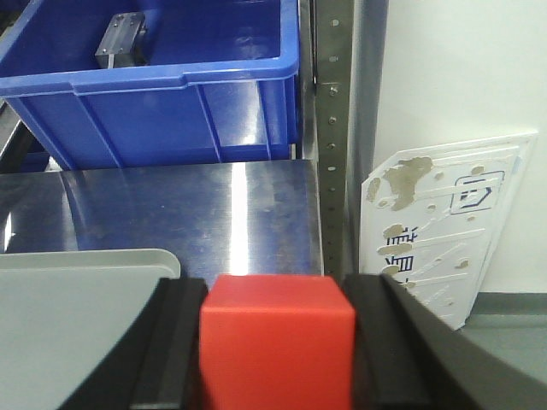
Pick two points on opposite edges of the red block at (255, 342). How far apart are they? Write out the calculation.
Physical size ≈ 3.3 cm
Edge pixels: (199, 342), (355, 342)
Apparent size = 355 − 199 = 156 px
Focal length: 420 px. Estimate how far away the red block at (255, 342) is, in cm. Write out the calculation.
Distance from the camera = focal length × physical size / apparent size = 420 × 3.3 / 156 = 8.9 cm
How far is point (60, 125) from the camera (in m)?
0.52
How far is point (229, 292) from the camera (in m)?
0.10
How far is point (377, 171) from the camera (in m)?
0.79
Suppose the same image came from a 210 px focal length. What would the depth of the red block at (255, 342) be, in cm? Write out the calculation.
Distance from the camera = focal length × physical size / apparent size = 210 × 3.3 / 156 = 4.4 cm
